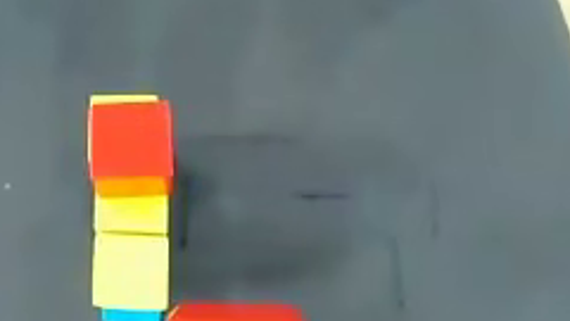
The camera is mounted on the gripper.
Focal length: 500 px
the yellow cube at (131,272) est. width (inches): 1.2
